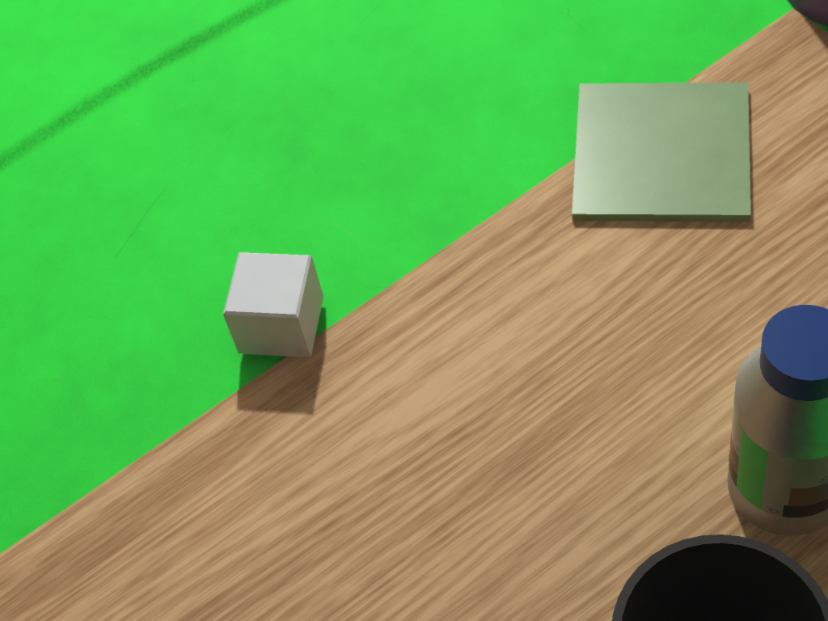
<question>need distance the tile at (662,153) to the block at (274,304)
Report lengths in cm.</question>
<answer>18.7 centimetres</answer>
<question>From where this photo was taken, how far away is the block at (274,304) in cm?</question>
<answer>63.7 centimetres</answer>
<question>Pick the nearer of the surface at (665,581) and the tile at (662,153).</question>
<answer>The surface at (665,581)</answer>
